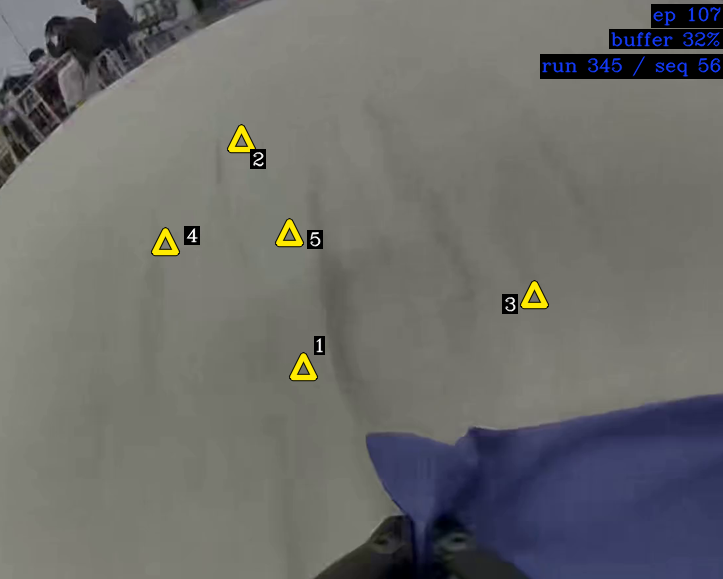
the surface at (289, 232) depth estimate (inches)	8.2
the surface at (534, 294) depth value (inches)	6.2
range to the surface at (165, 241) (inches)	9.5
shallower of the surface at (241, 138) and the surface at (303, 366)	surface at (303, 366)
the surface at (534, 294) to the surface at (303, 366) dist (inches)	4.4
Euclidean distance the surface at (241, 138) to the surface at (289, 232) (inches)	5.6
